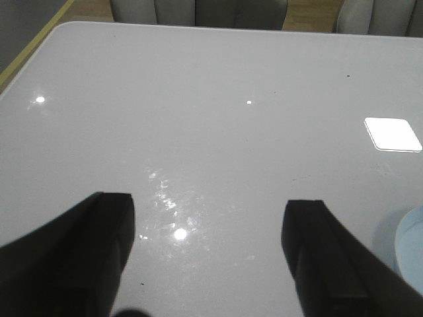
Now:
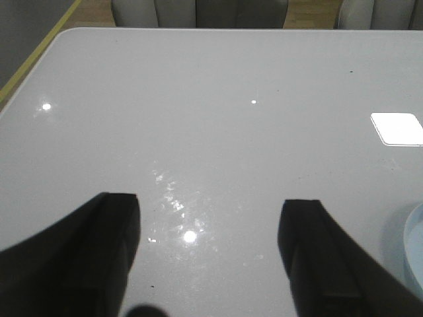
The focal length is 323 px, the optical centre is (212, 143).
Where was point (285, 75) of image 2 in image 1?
[282, 77]
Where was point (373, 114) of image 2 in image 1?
[366, 119]
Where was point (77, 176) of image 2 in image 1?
[70, 170]
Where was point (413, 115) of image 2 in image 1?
[406, 121]
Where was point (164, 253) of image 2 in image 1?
[156, 251]
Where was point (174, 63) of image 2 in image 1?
[172, 61]
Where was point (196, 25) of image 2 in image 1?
[195, 23]
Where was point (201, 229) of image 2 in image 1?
[194, 228]
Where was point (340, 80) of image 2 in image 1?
[337, 83]
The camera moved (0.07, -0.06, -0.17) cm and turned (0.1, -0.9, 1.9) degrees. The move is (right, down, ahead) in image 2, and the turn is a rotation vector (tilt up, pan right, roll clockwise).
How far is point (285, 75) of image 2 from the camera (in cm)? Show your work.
Same point in image 1: (282, 77)
Lens distortion: small
Without the rotation = (282, 77) rotated by (-0.1, 0.9, -1.9) degrees = (285, 75)
Shift in x = 285 − 285 = 0 px, too small to triangulate
Depth ≈ 62.8 cm
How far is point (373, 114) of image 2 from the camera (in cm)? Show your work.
Same point in image 1: (366, 119)
Lens distortion: small
Without the rotation = (366, 119) rotated by (-0.1, 0.9, -1.9) degrees = (371, 114)
Shift in x = 371 − 373 = -2 px, too small to triangulate
Depth ≈ 54.2 cm
